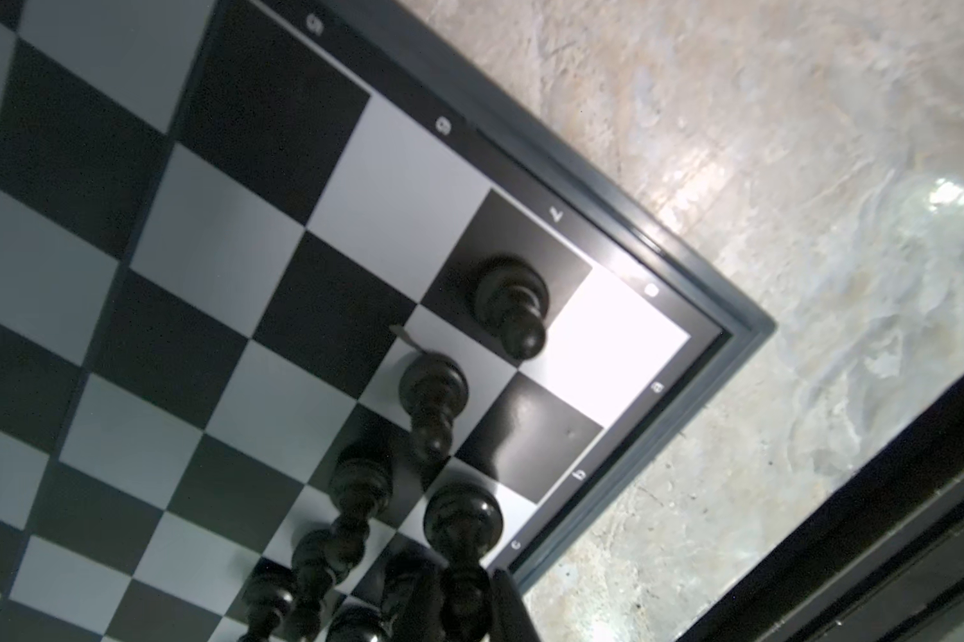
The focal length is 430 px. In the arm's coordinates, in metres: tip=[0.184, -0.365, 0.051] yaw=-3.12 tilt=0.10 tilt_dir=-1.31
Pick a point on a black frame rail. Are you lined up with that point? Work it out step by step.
Black frame rail: at (855, 578)
Spot straight below the gripper: (457, 589)
Offset right in the picture ≈ 0.139 m
Offset up in the picture ≈ -0.046 m (measured parallel to the ground, though from here the point appears above the landing spot)
Picture right, in the arm's axes = (cos(yaw), sin(yaw)) = (cos(-3.12), sin(-3.12)) = (-1.000, -0.022)
Picture up, in the arm's axes = (-sin(yaw), cos(yaw)) = (0.022, -1.000)
Move = offset right · picture right + offset up · picture up = 0.139 · (-1.000, -0.022) + (-0.046) · (0.022, -1.000) = (-0.140, 0.043) m
Target = tip + move = (0.184, -0.365) + (-0.140, 0.043) = (0.044, -0.322) m
Distance to move = √((-0.140)² + 0.043²) = 0.146 m
Lined up (within 0.02 m)? 0.146 ≥ 0.02, so no
